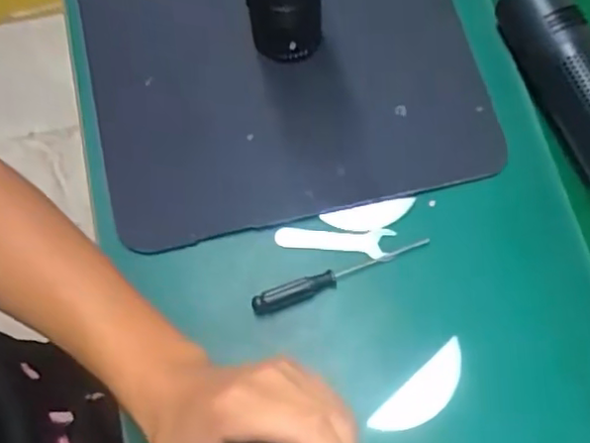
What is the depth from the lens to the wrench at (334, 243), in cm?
45.5
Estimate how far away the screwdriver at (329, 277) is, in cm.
43.8
